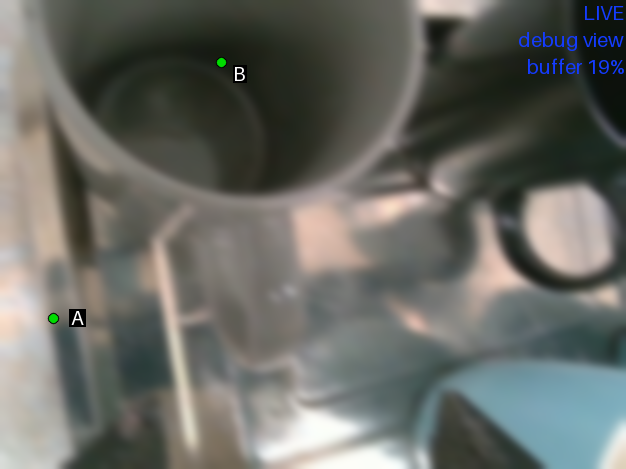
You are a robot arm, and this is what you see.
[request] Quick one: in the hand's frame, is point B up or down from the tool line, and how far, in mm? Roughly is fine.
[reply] 40 up
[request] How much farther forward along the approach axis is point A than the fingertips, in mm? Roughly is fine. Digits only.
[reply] 85
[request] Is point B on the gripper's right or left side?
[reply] left
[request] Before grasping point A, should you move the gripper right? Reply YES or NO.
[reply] NO
